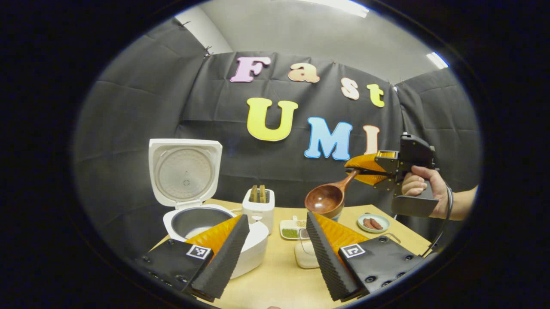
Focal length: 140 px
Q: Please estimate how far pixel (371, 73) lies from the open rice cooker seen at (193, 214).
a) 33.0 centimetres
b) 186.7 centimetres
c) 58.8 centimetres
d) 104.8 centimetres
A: b
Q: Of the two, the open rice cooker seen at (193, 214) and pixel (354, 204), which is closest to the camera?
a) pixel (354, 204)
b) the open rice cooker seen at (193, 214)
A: b
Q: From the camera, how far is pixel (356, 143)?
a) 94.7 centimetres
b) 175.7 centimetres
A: a
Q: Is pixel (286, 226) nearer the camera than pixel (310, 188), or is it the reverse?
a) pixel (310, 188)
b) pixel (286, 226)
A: b
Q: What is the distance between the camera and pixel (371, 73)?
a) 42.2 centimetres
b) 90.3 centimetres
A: b
